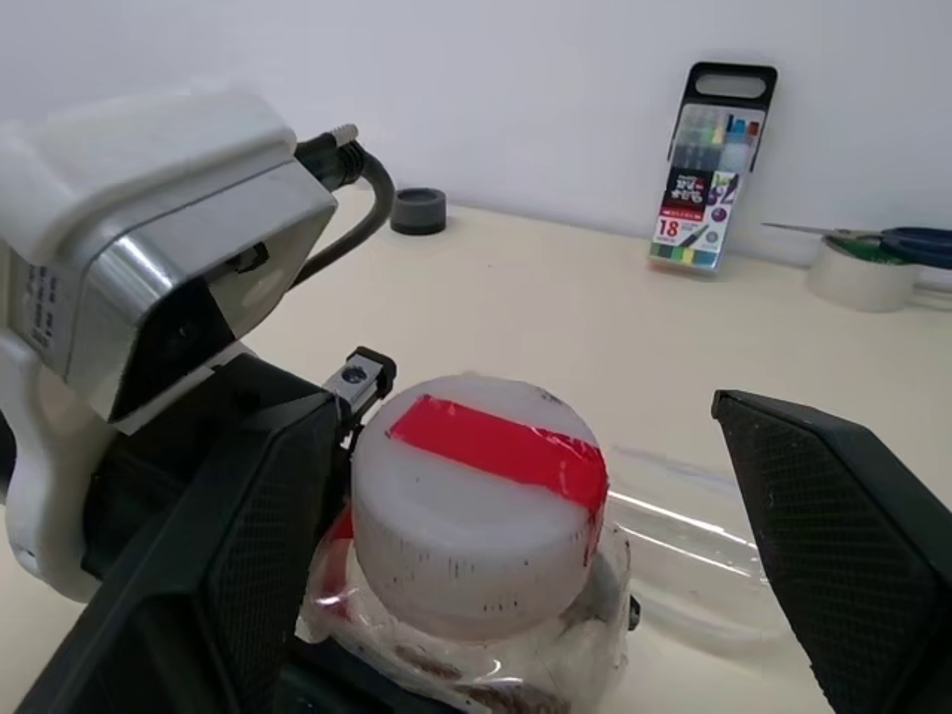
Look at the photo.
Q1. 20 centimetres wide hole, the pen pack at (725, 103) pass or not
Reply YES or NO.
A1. YES

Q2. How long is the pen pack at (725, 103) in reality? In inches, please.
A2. 8.0 inches

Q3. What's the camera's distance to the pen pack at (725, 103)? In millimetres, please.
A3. 569 millimetres

